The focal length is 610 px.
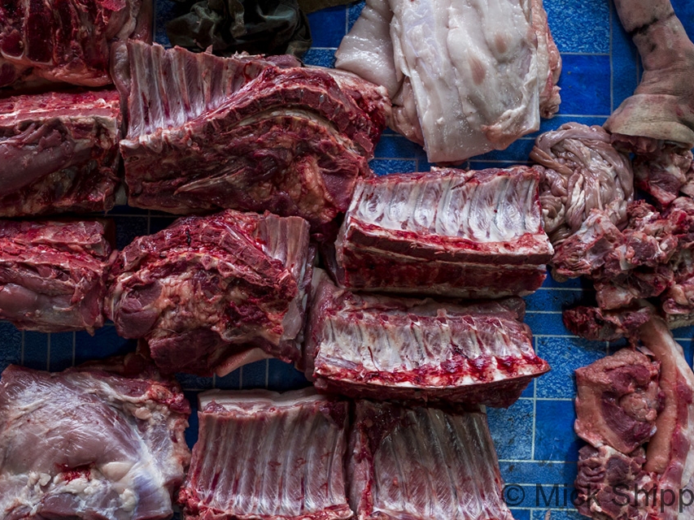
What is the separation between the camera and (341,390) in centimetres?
336

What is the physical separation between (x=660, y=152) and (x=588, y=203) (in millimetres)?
546

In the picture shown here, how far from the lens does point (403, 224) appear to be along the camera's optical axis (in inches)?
131

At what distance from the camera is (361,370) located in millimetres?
3239

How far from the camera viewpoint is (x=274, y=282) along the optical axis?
315 cm

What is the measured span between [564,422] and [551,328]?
60cm

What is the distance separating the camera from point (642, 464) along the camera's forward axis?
3.82 metres

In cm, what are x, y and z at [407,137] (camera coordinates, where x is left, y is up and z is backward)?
(-36, 74, -369)

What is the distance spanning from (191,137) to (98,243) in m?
0.78

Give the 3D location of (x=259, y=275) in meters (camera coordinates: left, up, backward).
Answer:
(0.45, -0.08, -3.16)

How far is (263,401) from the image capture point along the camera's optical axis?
11.8ft

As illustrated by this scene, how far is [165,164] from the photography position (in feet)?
10.7

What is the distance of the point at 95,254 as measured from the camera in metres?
3.31

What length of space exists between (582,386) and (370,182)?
187 centimetres

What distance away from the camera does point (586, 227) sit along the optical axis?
11.8 feet

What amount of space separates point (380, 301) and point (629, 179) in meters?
1.69

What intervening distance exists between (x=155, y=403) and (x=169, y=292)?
2.50ft

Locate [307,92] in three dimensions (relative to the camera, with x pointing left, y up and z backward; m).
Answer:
(0.21, 0.87, -3.18)
